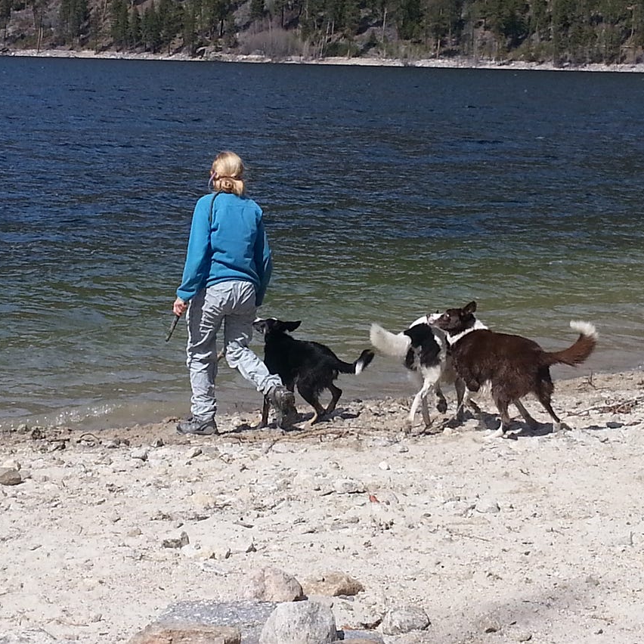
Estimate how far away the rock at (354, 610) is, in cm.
532.0
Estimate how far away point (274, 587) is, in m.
5.301
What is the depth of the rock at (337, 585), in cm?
552.7
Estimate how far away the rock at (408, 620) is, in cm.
516.4
